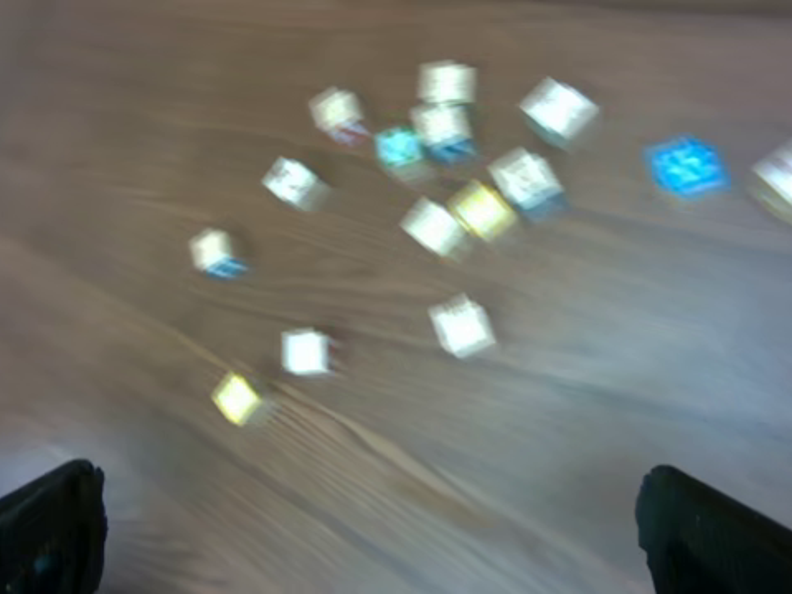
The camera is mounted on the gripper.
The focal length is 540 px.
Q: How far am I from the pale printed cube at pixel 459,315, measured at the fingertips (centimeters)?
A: 28.4 cm
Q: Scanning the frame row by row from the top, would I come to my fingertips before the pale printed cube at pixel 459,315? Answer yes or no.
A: no
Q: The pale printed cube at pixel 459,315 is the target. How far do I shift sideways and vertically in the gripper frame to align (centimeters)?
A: right 5.1 cm, down 9.7 cm
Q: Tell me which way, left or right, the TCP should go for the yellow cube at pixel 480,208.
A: right
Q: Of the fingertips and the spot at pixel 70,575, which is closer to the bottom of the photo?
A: the spot at pixel 70,575
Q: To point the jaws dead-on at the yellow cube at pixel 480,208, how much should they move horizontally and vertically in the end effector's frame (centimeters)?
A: right 6.8 cm, down 3.2 cm
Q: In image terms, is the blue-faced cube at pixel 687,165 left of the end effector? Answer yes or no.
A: no
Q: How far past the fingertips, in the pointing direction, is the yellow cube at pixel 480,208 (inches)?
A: 11.9 in
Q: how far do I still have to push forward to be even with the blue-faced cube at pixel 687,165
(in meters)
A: 0.265 m
